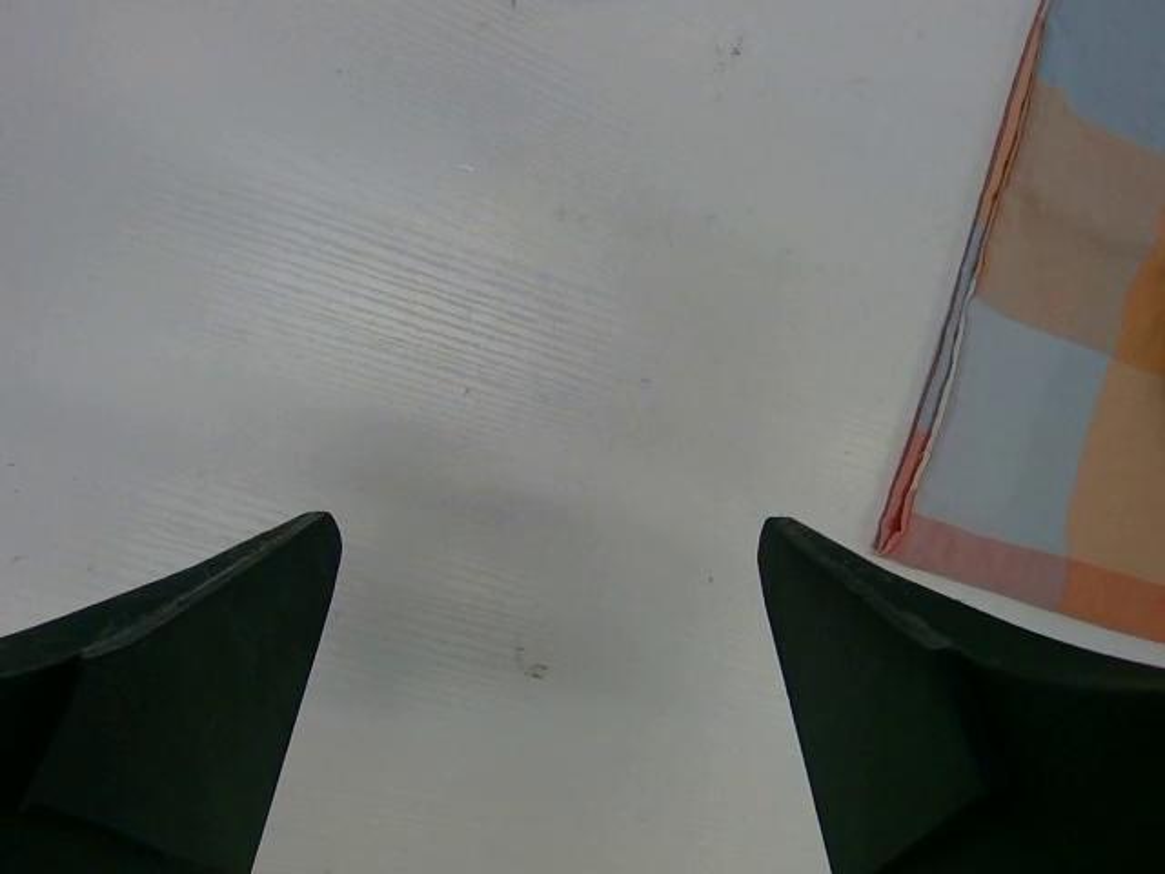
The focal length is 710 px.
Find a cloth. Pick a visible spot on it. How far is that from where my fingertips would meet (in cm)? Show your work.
Where the fingertips would meet: at (548, 529), depth ≈ 14.9 cm
Cloth: at (1029, 487), depth ≈ 34.7 cm
Ahead = object depth - fingertip depth = 34.7 - 14.9 = 19.8 cm
Right of the fingertips ≈ 23.0 cm
Down from the fingertips ≈ 0.2 cm
Total distance = sqrt(ahead^2 + right^2 + down^2) = sqrt(19.8^2 + 23.0^2 + 0.2^2) = 30.3 cm
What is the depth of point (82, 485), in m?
0.252
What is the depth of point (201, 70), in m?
0.251
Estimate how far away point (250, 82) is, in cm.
25.5
